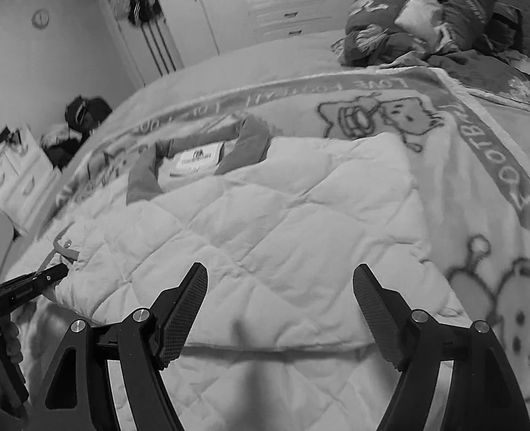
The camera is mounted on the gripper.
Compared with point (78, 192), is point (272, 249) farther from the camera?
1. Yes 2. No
2
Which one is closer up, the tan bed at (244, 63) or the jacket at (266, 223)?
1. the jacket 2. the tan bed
1
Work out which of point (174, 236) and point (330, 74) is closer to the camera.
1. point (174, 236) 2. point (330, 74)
1
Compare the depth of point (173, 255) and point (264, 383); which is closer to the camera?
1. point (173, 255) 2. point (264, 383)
2
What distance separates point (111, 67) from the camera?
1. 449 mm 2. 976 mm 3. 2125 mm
3
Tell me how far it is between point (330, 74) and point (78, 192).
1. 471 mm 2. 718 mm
2
